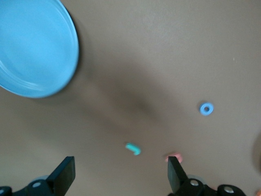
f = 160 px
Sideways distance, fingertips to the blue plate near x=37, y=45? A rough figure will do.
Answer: Left by 17 centimeters
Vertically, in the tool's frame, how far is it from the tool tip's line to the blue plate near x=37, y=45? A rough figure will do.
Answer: Up by 15 centimeters
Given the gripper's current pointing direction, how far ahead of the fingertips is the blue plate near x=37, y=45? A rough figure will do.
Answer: ~15 centimeters
